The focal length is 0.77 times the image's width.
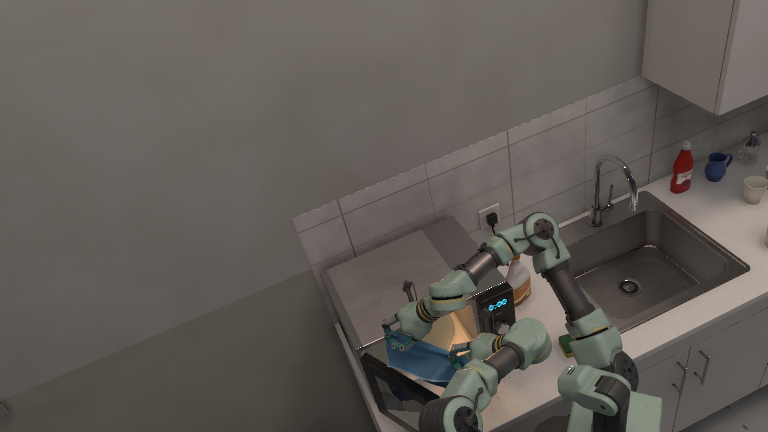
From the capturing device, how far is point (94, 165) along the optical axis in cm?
148.9

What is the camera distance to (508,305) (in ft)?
5.74

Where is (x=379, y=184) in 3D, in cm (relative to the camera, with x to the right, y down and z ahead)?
(-1.4, -9.9, 185.4)

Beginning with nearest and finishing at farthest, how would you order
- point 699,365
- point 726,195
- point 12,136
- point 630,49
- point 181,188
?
1. point 12,136
2. point 181,188
3. point 630,49
4. point 699,365
5. point 726,195

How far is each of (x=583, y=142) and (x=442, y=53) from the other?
27.64 inches

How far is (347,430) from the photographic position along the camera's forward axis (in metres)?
2.52

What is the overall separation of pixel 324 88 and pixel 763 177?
1628 mm

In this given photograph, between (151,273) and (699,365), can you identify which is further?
(699,365)

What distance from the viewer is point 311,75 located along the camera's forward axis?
1.57m

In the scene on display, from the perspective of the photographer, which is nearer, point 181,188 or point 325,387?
point 181,188

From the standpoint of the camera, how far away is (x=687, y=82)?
1.82 meters

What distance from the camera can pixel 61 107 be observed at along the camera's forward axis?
1.39 metres

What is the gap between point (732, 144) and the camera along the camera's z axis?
2409 mm

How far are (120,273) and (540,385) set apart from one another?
1275mm

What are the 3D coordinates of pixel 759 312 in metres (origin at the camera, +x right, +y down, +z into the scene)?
(1.285, 0.330, 2.024)

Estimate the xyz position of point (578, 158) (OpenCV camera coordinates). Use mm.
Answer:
(697, -206, 2121)

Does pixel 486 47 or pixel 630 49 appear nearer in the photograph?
pixel 486 47

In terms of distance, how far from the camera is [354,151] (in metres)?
1.75

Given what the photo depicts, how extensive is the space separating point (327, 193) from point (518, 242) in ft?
2.13

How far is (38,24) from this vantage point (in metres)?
1.27

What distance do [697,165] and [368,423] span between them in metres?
1.73

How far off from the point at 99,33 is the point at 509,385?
145.8 centimetres

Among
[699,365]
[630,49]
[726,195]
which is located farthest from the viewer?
[726,195]
